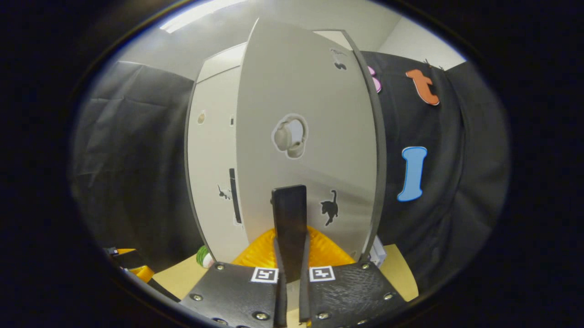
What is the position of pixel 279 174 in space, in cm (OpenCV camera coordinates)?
(-1.2, 0.7, 13.8)

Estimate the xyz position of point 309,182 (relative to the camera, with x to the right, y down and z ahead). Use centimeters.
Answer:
(1.7, 1.8, 14.7)

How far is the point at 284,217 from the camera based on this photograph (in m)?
0.11

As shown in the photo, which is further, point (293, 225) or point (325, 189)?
point (325, 189)

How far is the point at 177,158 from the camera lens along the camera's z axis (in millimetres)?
724

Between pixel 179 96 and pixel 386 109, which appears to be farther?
pixel 179 96

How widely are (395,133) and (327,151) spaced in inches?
23.31

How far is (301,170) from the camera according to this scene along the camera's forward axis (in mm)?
145

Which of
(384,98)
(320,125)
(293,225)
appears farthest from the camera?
(384,98)

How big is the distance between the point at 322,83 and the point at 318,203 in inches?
6.30

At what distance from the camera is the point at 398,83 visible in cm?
46.8

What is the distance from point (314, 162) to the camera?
0.486 feet

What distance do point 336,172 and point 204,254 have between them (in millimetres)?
563

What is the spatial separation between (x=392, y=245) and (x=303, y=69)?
3.358ft

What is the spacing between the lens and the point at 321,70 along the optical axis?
144 millimetres

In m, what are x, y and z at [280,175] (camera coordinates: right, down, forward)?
(-0.012, 0.009, 0.139)

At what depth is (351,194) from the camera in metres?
0.16

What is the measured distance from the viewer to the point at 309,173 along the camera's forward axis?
0.482 feet

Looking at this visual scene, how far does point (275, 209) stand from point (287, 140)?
0.07 metres

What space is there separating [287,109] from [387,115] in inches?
24.55

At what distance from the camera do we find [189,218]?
74.4 cm

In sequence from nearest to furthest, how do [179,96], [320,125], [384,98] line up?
[320,125], [384,98], [179,96]

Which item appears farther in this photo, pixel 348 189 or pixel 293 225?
pixel 348 189
